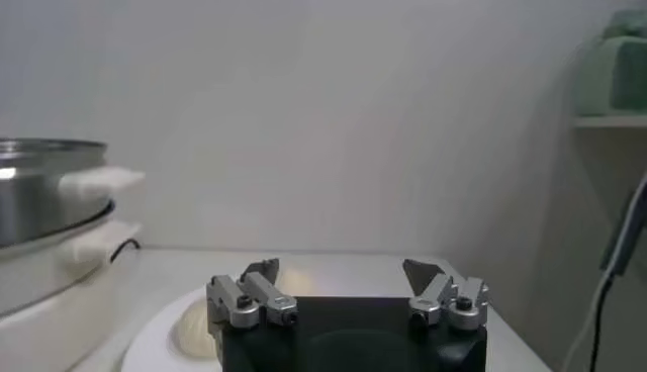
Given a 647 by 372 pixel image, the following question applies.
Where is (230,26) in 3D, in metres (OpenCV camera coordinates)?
(-0.169, -0.281, 0.576)

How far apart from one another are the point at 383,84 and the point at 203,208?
0.416 m

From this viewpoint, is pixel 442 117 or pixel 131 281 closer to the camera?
pixel 131 281

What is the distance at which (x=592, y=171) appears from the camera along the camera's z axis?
0.660 m

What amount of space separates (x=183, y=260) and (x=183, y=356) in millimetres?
270

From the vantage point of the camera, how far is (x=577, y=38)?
2.009ft

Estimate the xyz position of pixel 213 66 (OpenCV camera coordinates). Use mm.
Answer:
(-202, -216, 588)

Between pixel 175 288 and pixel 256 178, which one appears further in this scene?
pixel 256 178

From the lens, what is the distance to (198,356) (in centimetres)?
37.3

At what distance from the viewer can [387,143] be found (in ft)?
2.077

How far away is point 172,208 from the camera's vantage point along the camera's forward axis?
2.090ft

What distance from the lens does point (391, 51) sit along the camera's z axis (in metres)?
0.600

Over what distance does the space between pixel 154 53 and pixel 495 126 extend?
643 millimetres

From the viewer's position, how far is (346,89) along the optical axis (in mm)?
609

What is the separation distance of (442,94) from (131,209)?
63.0 centimetres

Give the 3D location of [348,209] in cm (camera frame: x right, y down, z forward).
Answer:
(4.1, 4.4, 65.5)

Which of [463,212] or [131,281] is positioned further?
[463,212]

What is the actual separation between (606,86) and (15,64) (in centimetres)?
101.9

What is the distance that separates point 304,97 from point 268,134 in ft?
0.317

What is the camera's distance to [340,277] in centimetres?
57.1

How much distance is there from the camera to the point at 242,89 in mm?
599
